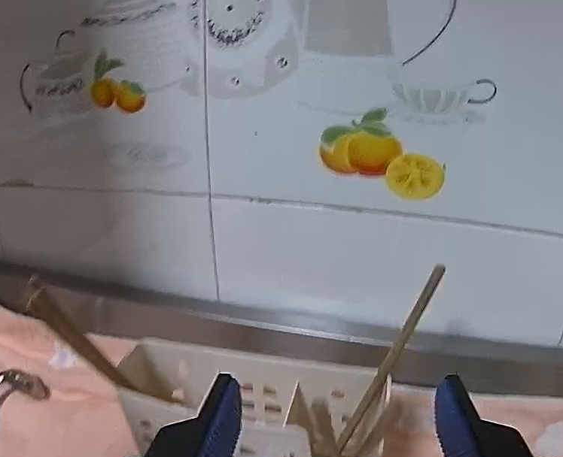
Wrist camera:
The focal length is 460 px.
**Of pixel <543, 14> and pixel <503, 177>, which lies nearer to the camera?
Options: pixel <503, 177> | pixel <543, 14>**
pixel <543, 14>

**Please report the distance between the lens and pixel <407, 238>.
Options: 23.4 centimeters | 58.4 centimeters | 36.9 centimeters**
36.9 centimeters

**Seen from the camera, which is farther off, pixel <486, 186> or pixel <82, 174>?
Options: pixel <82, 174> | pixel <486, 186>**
pixel <82, 174>

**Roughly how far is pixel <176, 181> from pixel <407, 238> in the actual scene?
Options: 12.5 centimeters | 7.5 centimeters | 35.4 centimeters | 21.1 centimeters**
21.1 centimeters

